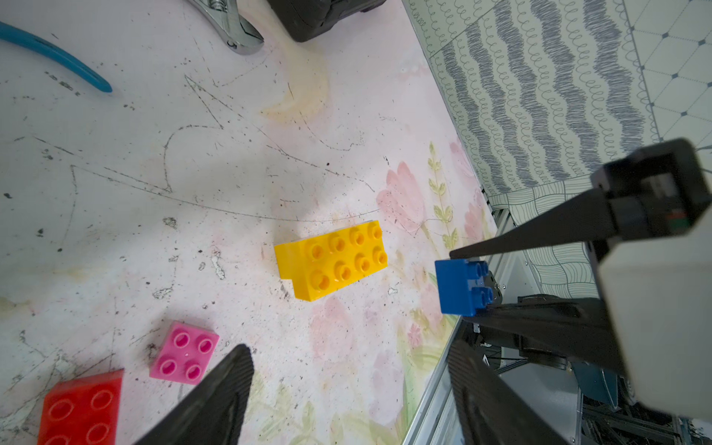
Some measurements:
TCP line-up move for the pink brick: 118mm to the left, then 75mm down
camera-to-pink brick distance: 171mm
